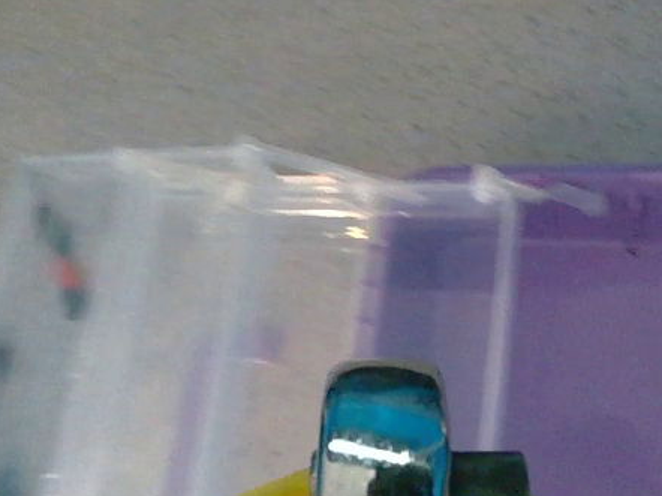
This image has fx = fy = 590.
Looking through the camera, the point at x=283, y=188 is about 0.235 m away.
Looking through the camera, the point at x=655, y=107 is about 0.284 m away.
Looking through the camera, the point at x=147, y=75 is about 0.441 m away.
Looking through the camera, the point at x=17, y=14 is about 0.531 m away.
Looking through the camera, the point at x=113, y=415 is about 0.366 m away.
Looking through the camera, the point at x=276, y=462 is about 0.313 m away.
